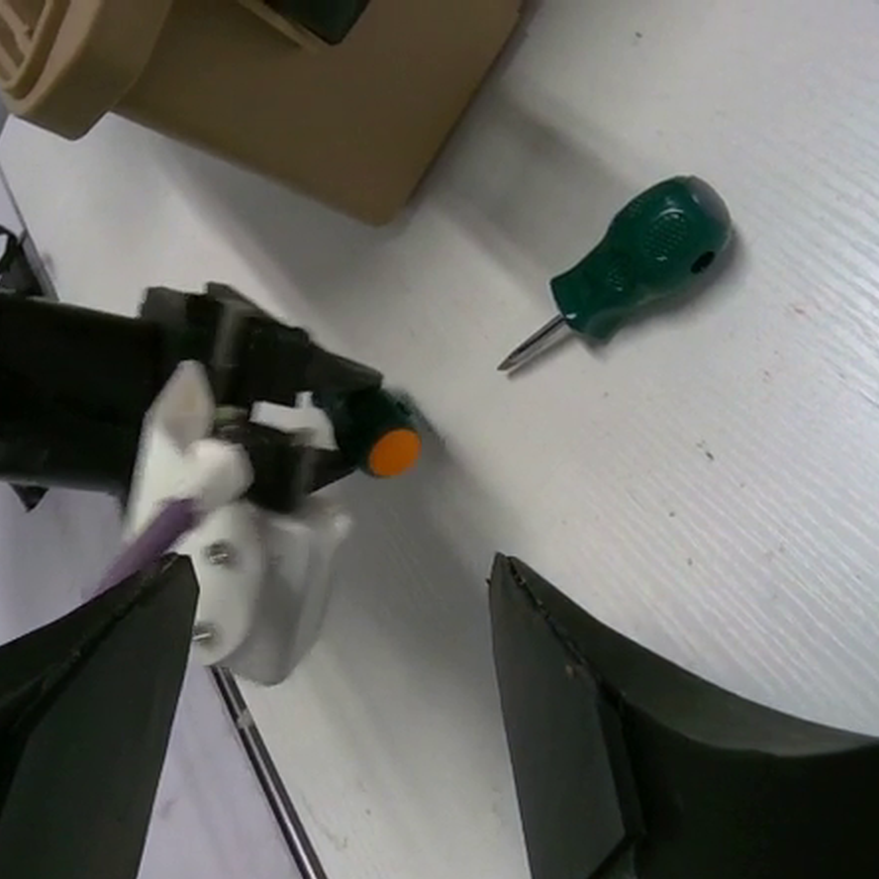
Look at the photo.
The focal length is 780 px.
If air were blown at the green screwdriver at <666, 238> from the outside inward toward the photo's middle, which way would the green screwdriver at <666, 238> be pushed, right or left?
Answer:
Left.
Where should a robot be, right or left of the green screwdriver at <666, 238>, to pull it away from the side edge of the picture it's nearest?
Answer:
Left.
